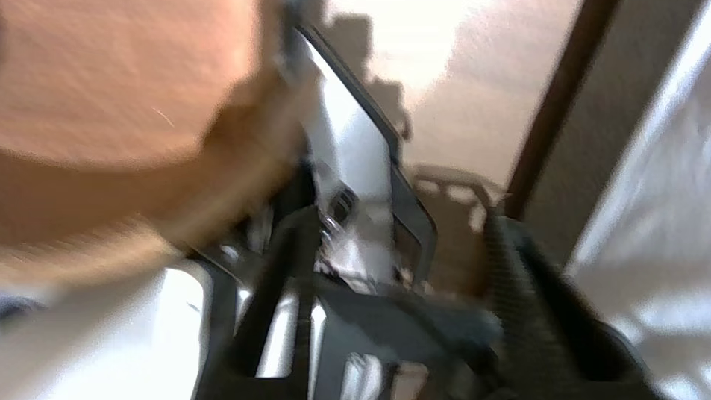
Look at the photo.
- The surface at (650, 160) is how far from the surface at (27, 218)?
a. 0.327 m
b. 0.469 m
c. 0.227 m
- b
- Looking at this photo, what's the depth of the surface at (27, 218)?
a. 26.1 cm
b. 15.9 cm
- a
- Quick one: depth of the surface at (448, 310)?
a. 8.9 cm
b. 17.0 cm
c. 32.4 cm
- c
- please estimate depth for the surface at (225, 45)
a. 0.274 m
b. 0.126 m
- a
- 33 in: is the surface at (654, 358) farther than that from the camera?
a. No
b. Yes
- a
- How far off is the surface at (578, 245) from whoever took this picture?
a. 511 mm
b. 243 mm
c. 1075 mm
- a
